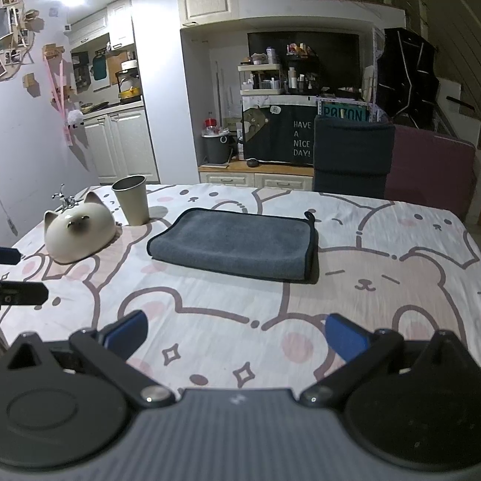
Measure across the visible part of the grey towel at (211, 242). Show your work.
Actual size ≈ 31.3 cm
Edge pixels: (149, 240), (316, 247)
Apparent size = √((316 − 149)² + (247 − 240)²) = 167 px
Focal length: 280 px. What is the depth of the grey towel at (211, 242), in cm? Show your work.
Distance from the camera = focal length × actual size ÷ apparent size = 280 × 31.3 ÷ 167 = 52.5 cm
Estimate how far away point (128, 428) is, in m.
0.044
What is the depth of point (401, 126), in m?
1.485
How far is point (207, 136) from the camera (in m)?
2.222
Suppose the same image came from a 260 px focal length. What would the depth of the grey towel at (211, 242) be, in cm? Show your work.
Distance from the camera = focal length × actual size ÷ apparent size = 260 × 31.3 ÷ 167 = 48.7 cm
